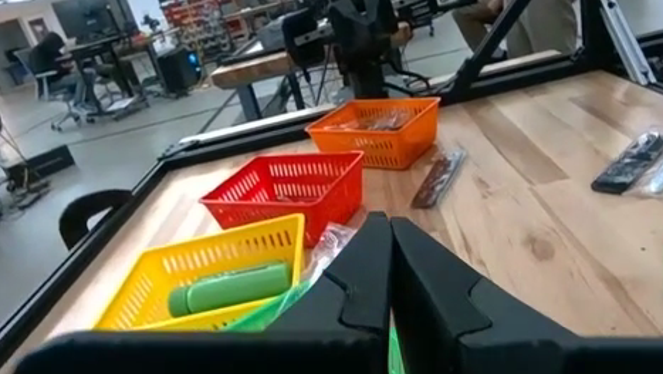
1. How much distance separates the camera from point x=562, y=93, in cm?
Point x=562, y=93 sits about 71.1 centimetres away.
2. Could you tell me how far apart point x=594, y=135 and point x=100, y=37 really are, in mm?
5049 millimetres
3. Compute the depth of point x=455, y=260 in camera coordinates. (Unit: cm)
About 8.0 centimetres.
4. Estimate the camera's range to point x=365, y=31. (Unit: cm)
56.0 centimetres.
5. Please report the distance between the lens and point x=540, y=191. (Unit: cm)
Roughly 47.4 centimetres from the viewpoint.
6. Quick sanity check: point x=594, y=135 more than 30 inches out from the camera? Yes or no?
No.
